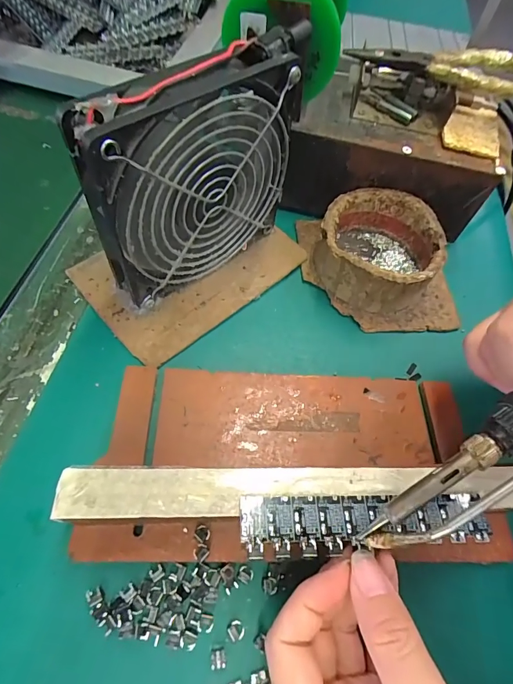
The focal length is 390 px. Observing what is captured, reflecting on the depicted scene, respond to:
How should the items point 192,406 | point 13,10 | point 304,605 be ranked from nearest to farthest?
point 304,605 → point 192,406 → point 13,10

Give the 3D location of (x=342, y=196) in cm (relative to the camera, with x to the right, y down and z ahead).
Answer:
(6.0, -10.1, 26.8)

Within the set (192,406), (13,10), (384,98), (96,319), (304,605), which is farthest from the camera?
(13,10)

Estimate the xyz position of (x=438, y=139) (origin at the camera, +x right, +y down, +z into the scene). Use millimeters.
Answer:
(126, -140, 267)

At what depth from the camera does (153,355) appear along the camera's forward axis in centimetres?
23.8

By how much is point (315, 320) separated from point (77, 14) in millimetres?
444

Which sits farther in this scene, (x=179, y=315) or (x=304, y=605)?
(x=179, y=315)

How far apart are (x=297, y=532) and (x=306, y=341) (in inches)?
5.04

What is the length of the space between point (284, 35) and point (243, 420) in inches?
7.66

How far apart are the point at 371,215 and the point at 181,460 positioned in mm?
225

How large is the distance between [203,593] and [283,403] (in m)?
0.102

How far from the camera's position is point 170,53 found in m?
0.404

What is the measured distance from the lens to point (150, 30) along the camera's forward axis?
1.291 ft

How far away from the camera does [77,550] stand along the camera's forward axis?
0.584 ft

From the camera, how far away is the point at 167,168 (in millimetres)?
179

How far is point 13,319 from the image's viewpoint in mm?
245

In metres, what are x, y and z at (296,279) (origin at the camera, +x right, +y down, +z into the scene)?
(0.029, -0.045, 0.280)

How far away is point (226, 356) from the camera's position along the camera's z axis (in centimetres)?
24.3

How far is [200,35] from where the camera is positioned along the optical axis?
0.415m

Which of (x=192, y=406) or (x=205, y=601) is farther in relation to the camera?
(x=192, y=406)

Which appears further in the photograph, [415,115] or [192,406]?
[415,115]

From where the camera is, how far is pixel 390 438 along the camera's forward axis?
0.222m

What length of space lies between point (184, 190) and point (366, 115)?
0.160 meters
